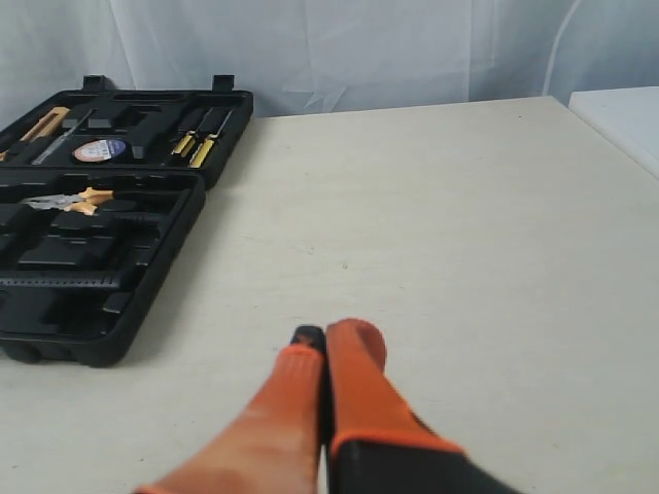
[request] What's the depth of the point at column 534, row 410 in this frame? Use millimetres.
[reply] About 296mm from the camera.
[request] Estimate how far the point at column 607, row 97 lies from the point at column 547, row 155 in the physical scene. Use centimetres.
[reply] Best guess: 16.2cm.
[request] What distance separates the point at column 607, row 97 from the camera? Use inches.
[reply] It's about 24.8in away.
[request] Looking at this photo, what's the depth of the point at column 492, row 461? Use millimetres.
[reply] The depth is 271mm.
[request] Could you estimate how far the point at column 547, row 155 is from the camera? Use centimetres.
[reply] I'd say 54.4cm.
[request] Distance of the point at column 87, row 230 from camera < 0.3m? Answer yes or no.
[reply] No
